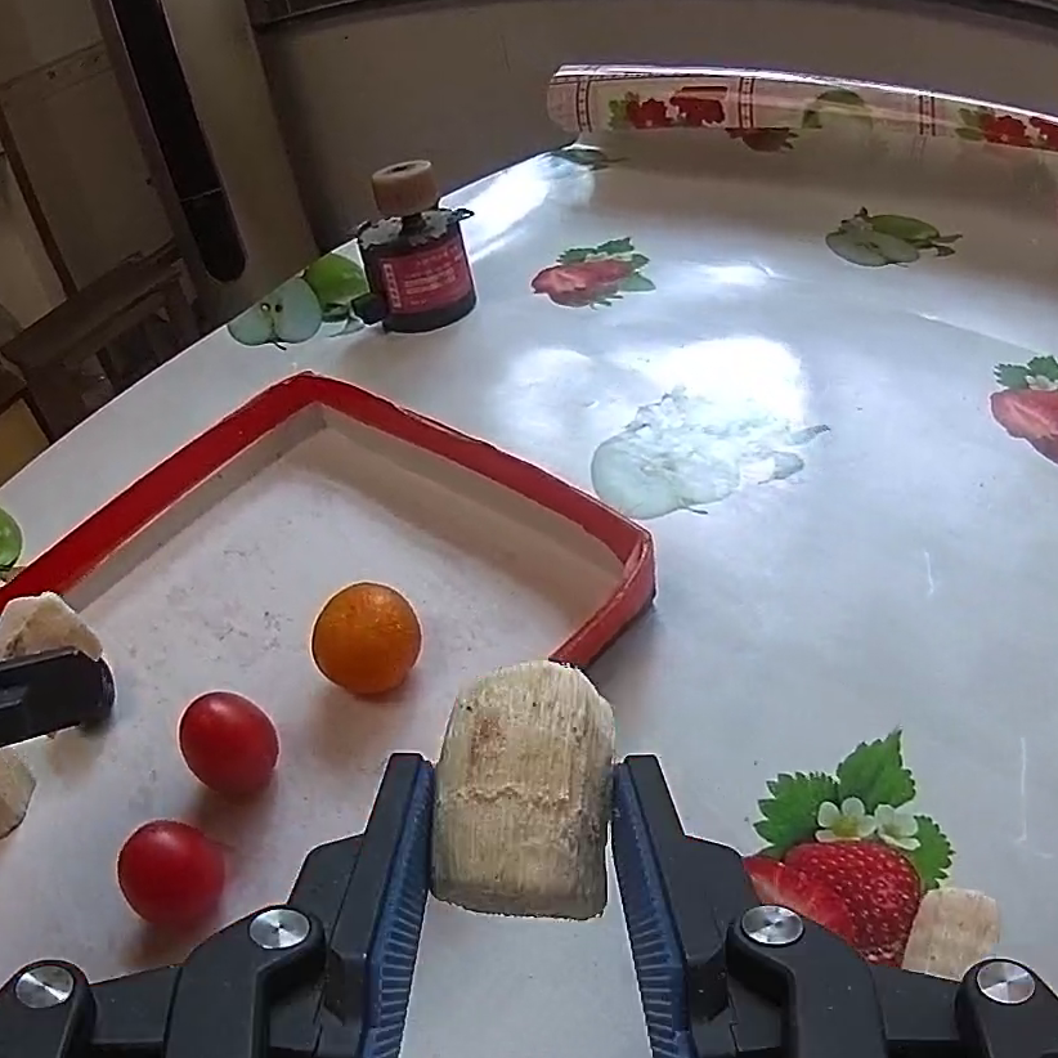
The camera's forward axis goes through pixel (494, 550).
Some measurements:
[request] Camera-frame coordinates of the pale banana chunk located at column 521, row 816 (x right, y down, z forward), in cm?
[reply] (0.1, 3.6, 11.4)
